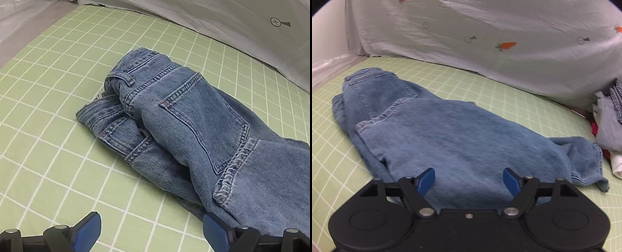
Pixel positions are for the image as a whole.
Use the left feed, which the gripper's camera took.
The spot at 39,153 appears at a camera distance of 11.5 inches.
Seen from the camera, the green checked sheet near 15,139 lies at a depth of 11.7 inches.
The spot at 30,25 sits 19.2 inches from the camera.
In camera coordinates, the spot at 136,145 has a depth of 11.3 inches.
